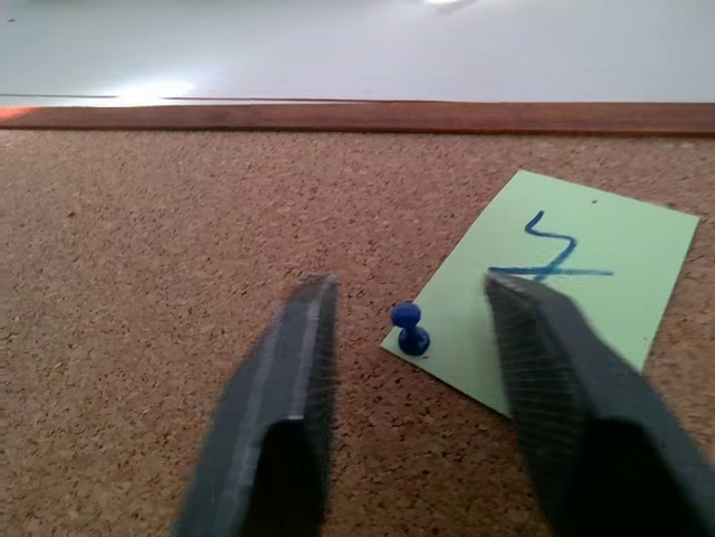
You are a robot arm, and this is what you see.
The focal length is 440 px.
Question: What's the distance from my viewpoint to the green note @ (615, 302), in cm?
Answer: 10.5 centimetres

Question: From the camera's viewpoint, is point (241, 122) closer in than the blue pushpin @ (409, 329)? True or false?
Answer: false

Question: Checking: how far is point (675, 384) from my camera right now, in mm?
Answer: 90 millimetres

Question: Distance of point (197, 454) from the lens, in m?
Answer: 0.096 metres

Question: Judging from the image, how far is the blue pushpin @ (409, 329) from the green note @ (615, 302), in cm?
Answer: 5.0 centimetres

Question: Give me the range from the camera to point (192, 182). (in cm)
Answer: 16.7 centimetres

